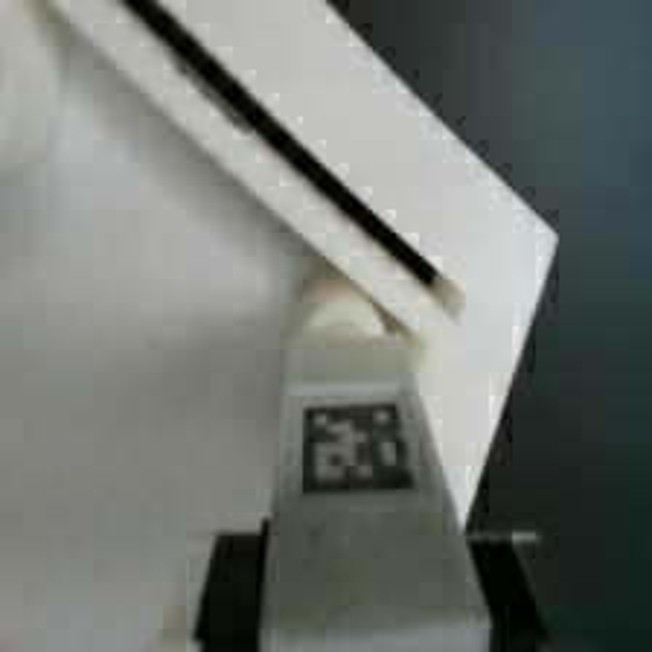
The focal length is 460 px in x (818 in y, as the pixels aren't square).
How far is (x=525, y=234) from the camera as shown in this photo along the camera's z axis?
133mm

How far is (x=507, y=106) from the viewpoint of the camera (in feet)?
0.510

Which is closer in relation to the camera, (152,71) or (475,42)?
(152,71)

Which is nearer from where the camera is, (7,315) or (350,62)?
(350,62)

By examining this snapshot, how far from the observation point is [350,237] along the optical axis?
134mm

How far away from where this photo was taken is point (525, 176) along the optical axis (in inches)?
6.24

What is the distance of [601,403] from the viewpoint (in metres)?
0.170

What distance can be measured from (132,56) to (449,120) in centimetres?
9.9

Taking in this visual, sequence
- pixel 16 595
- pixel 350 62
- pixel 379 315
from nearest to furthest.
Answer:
pixel 350 62 → pixel 379 315 → pixel 16 595

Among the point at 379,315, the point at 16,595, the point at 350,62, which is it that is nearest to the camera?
the point at 350,62

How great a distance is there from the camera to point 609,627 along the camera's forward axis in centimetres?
18.2

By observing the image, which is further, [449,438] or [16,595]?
[16,595]

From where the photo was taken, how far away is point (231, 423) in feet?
0.537

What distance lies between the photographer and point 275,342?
0.160m

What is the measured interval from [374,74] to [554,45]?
0.229ft

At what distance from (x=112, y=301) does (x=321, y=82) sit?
0.085m

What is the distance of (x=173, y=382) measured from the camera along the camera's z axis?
161 millimetres

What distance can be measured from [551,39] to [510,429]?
0.253 ft

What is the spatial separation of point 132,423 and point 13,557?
0.177 ft

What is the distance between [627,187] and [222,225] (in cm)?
14.0

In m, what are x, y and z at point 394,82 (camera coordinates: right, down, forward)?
(0.017, -0.037, 0.126)

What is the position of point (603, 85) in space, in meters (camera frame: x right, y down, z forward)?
(0.092, -0.045, 0.156)

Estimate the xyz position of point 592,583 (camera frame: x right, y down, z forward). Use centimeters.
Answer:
(10.2, 5.8, 17.9)
